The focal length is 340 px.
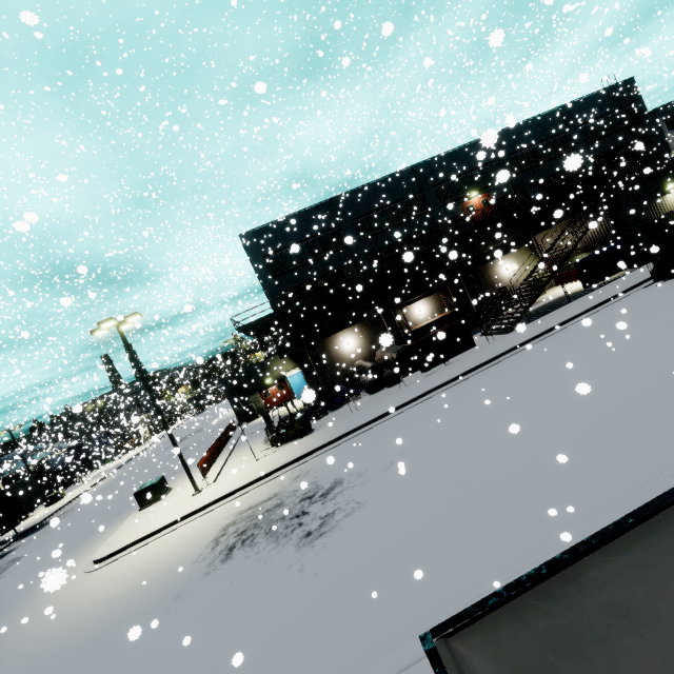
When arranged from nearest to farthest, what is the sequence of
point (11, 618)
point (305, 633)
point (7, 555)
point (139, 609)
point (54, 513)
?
point (305, 633) → point (139, 609) → point (11, 618) → point (7, 555) → point (54, 513)

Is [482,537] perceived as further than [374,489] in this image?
No

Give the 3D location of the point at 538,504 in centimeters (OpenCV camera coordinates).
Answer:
(427, 355, 713)

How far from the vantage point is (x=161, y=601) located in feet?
32.6

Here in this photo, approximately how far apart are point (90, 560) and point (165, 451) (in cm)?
2791

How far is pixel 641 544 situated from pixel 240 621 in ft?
29.9

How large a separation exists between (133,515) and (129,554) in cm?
521

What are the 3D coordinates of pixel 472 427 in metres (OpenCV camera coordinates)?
(4.76, 3.17, 11.86)

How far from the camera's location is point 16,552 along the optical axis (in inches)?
973

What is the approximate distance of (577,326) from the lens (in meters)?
17.3

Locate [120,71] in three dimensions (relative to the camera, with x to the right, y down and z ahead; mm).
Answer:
(-4919, -6044, 7660)

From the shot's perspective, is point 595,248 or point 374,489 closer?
point 374,489

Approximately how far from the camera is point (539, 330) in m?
18.8

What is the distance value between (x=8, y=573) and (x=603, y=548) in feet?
101

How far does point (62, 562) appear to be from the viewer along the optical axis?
17.6m

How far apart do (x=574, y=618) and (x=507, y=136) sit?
38442mm

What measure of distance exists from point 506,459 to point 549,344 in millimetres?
9931

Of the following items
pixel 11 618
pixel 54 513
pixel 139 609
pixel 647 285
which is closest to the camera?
pixel 139 609

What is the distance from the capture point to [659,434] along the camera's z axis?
24.7 feet

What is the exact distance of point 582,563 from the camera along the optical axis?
5.01ft

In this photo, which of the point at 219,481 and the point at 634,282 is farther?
the point at 634,282

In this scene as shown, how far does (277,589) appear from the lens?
8219 mm

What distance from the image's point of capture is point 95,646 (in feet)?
30.5
